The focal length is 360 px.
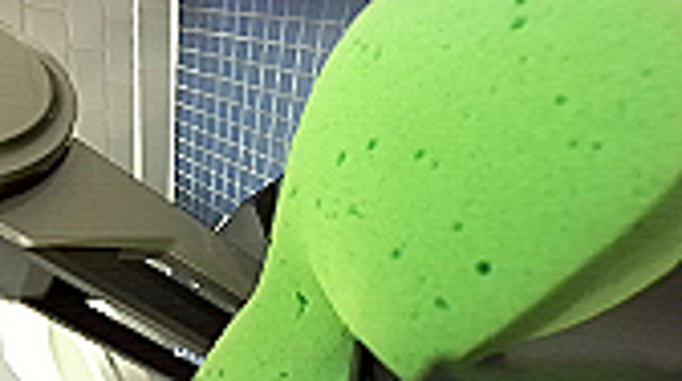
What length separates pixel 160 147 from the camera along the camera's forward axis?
108.6cm

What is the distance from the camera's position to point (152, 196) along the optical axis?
0.251 m

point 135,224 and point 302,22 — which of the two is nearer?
point 135,224

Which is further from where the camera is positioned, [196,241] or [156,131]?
[156,131]

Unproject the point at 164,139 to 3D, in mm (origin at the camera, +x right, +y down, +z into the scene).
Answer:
(-511, -165, 1084)

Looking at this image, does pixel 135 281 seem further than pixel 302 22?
No

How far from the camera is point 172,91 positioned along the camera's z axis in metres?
1.047

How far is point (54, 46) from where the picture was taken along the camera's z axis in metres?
0.817

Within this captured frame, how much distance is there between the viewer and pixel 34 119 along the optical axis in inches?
7.69

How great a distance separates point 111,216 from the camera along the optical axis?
230mm

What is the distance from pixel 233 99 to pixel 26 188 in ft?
2.384

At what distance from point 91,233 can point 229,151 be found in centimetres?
74.6

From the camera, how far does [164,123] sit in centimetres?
106.5

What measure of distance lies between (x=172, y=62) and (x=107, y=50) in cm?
16.5

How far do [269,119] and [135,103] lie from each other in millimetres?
445

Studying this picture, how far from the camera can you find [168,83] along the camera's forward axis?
103.0cm

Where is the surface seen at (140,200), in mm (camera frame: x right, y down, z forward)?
(-133, 5, 245)

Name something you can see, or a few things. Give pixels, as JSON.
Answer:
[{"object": "bright green sponge", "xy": [476, 172]}]
